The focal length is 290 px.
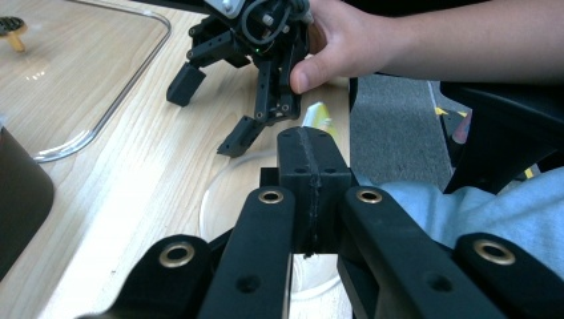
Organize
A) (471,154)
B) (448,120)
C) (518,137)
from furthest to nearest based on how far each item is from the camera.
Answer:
1. (448,120)
2. (471,154)
3. (518,137)

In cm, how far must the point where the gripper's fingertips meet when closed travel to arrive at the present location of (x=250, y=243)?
5.5

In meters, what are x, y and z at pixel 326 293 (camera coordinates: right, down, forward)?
(0.030, 0.092, 0.198)

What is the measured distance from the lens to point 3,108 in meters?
0.258

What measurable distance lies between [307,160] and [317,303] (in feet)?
0.451

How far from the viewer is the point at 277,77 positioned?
0.232m

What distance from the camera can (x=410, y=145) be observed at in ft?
3.759

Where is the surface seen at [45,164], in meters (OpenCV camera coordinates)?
(-0.190, 0.004, 0.230)

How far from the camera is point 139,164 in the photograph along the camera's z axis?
0.793ft

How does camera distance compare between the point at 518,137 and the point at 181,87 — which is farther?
the point at 518,137

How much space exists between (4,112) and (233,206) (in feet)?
0.737

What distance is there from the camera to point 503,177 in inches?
13.46

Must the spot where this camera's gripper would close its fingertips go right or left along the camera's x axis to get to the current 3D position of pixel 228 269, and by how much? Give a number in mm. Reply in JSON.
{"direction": "left", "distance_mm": 20}

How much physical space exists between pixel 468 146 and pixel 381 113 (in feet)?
3.060

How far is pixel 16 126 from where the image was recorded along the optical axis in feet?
0.811

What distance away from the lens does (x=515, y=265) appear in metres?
0.057

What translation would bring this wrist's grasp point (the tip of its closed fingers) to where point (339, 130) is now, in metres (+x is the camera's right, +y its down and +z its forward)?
(0.049, -0.031, 0.182)

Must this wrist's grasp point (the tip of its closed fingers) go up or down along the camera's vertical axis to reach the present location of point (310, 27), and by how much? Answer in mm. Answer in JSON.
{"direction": "up", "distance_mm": 111}

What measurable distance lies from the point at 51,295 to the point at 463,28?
37.4 cm

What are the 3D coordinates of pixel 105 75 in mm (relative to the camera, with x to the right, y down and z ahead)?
(-185, -89, 300)

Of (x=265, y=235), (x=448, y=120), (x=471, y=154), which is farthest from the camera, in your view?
(x=448, y=120)

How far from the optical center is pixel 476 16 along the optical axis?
0.258 m

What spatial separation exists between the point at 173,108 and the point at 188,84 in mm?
30

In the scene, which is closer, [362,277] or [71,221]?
[362,277]

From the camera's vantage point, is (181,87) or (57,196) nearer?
(57,196)

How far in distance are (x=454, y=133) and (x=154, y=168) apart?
1223 mm

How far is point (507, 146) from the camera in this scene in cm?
31.6
